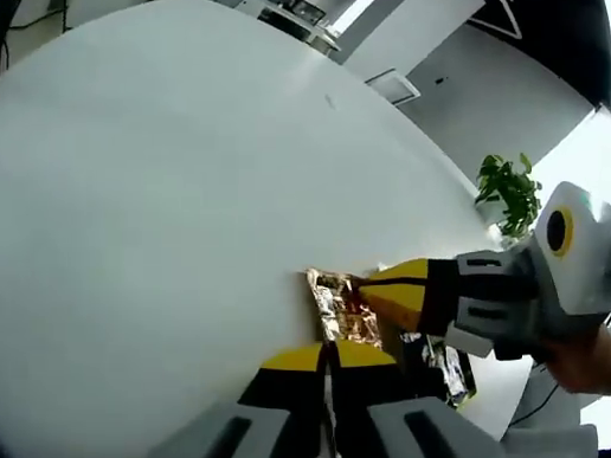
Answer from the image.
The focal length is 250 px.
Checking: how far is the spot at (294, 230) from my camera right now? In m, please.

roughly 0.174 metres

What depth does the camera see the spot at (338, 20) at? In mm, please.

roughly 3895 millimetres

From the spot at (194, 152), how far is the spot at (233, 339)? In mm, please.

roughly 127 millimetres

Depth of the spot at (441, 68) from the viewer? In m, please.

roughly 2.531 metres

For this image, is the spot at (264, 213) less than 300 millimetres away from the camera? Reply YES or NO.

YES

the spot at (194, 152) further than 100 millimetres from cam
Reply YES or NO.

YES

